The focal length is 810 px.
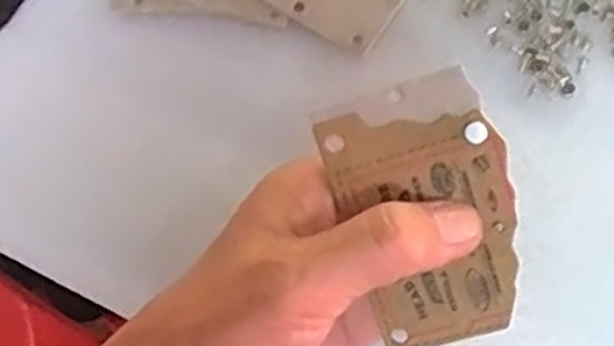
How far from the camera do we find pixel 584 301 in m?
0.30

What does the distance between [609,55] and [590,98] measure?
0.02 m

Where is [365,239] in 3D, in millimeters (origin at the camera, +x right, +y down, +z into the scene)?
(17, 19, 229)

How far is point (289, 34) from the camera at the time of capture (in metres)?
0.37

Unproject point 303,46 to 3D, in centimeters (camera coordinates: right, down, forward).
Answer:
(0.0, -5.6, 36.5)

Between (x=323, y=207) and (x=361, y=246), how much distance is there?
0.03 m

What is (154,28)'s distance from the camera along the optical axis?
0.38 m

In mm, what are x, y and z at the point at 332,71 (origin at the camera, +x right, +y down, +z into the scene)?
(12, -44, 359)

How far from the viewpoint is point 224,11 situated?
37.3 centimetres

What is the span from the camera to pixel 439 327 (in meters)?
0.26

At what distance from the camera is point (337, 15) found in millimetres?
363

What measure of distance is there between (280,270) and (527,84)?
0.527 ft

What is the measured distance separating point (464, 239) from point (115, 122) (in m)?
0.19

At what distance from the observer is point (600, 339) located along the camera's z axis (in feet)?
0.95

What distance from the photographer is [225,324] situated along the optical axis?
0.761 feet

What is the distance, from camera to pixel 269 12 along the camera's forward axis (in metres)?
0.37
